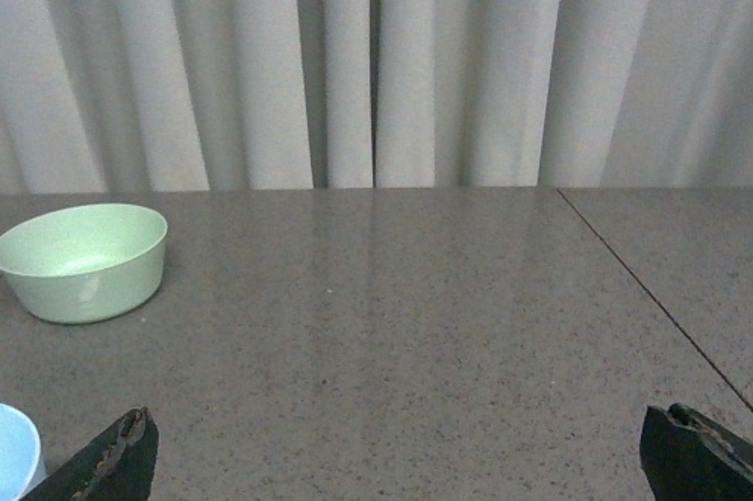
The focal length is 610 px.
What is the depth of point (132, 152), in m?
0.639
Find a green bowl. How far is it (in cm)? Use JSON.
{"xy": [41, 256], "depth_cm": 45.4}
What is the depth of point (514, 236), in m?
0.530
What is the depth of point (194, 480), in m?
0.289
